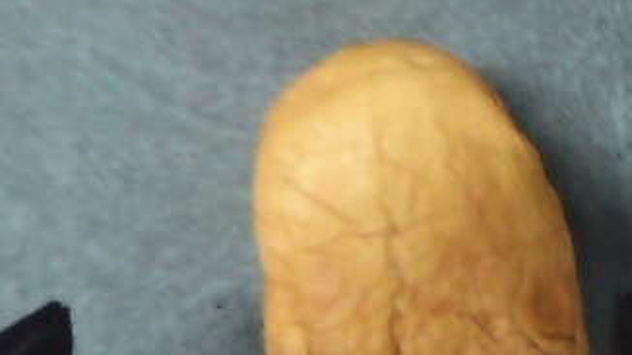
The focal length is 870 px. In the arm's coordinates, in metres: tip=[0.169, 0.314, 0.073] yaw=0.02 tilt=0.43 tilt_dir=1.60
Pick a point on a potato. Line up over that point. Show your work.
Potato: pixel (425, 336)
Where the gripper would land: (347, 317)
Offset right in the picture ~ 0.012 m
Offset up in the picture ~ -0.002 m
Picture right, in the arm's axes = (cos(yaw), sin(yaw)) = (cos(0.02), sin(0.02)) = (1.000, 0.020)
Picture up, in the arm's axes = (-sin(yaw), cos(yaw)) = (-0.020, 1.000)
Move = offset right * picture right + offset up * picture up = 0.012 * (1.000, 0.020) + (-0.002) * (-0.020, 1.000) = (0.012, -0.002) m
Target = tip + move = (0.169, 0.314) + (0.012, -0.002) = (0.181, 0.312) m
Length of the move = sqrt(0.012**2 + (-0.002)**2) = 0.012 m
Lined up already (within 0.02 m)? 0.012 < 0.02, so yes
